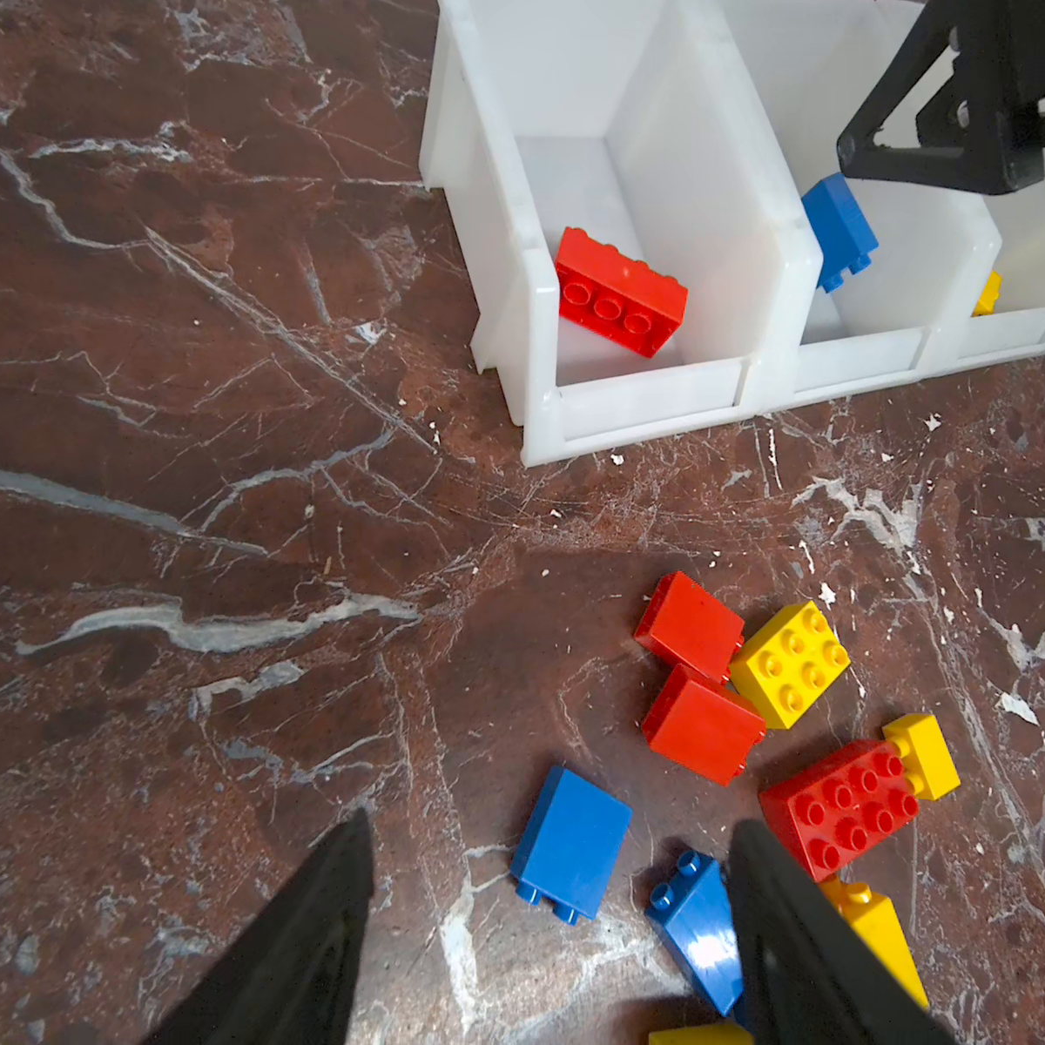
To pick up the blue brick at 578,825, how wide is it across (mm)? Answer in a sentence.
Edge to edge, the blue brick at 578,825 spans 35 millimeters.
Identify the one closer to the camera: the yellow brick at 792,658 or the blue brick at 578,825. Answer in a sentence.
Of the yellow brick at 792,658 and the blue brick at 578,825, the lower depth value goes to the blue brick.
width of the small red lego at 700,727 (mm)? Answer in a sentence.
The width across the small red lego at 700,727 works out to 43 millimeters.
How far is the small red lego at 700,727 from me, looking through this camera (mm)? Answer in a sentence.
Judging by eye, the small red lego at 700,727 is 236 millimeters from the camera.
